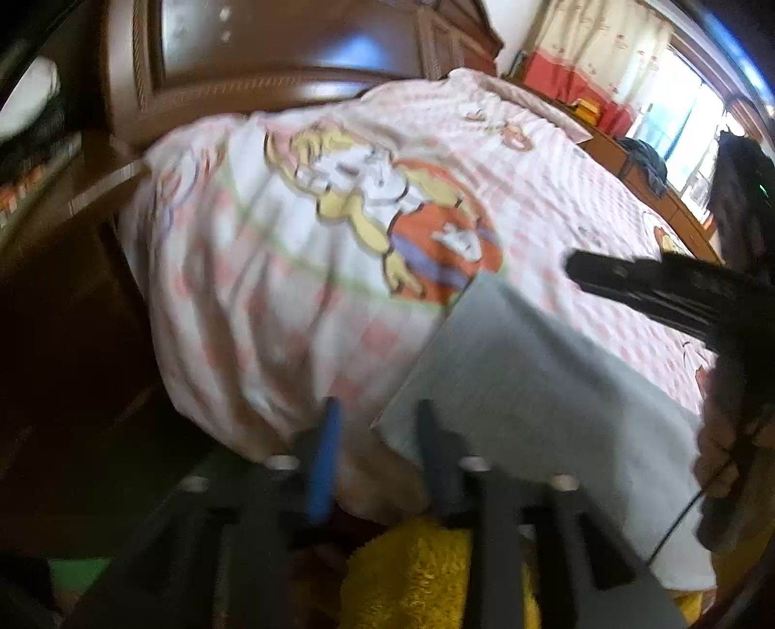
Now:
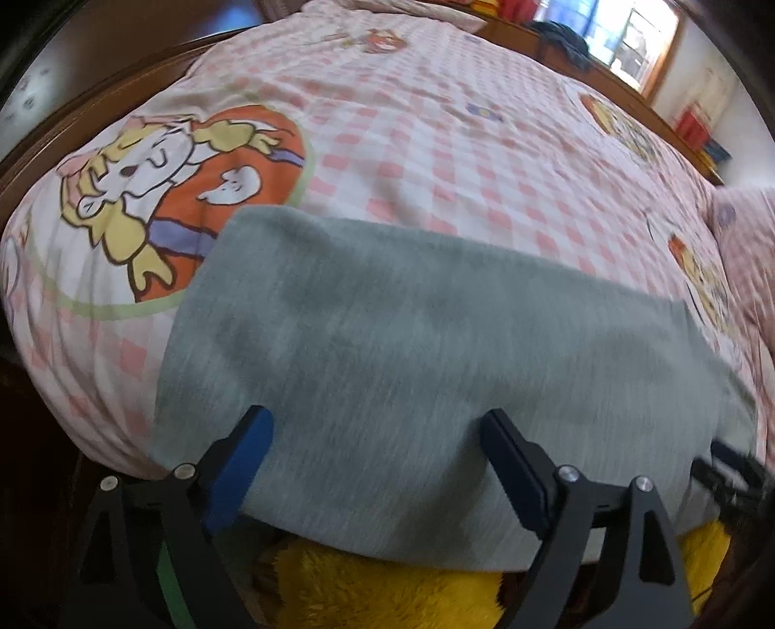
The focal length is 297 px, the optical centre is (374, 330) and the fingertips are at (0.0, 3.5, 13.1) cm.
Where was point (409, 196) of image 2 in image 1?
[563, 301]
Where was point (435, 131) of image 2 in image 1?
[564, 247]
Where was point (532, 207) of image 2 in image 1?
[618, 326]
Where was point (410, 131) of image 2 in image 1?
[553, 243]
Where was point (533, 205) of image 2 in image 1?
[619, 325]
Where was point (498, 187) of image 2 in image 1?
[601, 306]
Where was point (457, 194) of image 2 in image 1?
[582, 306]
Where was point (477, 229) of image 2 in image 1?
[593, 336]
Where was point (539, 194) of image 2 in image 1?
[622, 317]
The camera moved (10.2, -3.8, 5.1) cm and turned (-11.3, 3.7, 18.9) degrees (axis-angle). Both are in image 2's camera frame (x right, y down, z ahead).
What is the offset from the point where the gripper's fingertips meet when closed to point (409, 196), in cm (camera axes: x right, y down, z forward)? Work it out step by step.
Match in image 1: (563, 301)
Lens distortion: too large to triangulate
Depth: about 15.8 cm
Right of the camera: about 2.0 cm
Down from the camera: about -7.7 cm
Offset = (right, down, depth) - fingertips = (2.0, -7.7, 15.8) - (0.0, 3.5, 13.1) = (2.0, -11.2, 2.7) cm
Is that point where the fingertips would close? no
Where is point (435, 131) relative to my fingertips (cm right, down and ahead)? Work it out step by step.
Match in image 1: (564, 247)
Lens distortion: too large to triangulate
Depth: about 22.6 cm
Right of the camera: about 5.6 cm
Down from the camera: about -18.4 cm
Offset = (right, down, depth) - fingertips = (5.6, -18.4, 22.6) - (0.0, 3.5, 13.1) = (5.6, -21.9, 9.5) cm
Is that point where the fingertips would close? no
